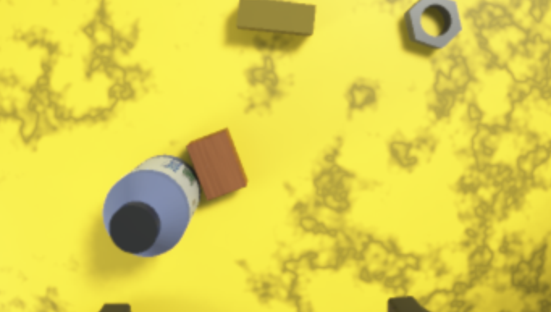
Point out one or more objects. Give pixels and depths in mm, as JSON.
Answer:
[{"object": "bottle", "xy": [152, 206], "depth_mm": 382}, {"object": "nut", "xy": [448, 16], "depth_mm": 465}, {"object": "block", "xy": [217, 164], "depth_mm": 459}]

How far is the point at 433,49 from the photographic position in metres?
0.482

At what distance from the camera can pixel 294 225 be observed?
0.499 meters

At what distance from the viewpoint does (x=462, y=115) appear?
1.606 feet

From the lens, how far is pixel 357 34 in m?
0.480

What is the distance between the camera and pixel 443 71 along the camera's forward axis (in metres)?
0.485
